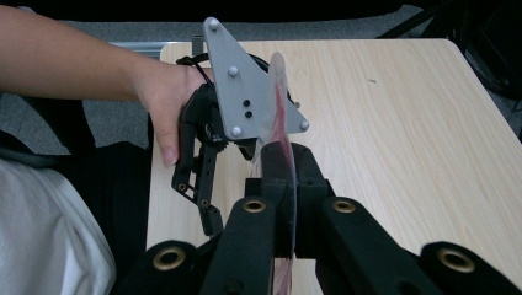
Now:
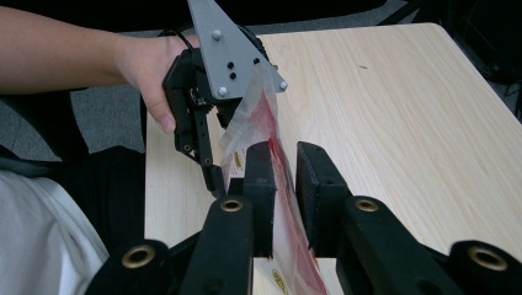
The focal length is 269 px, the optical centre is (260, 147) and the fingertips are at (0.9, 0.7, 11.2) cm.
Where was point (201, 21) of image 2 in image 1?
[217, 56]
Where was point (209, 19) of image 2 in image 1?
[226, 54]
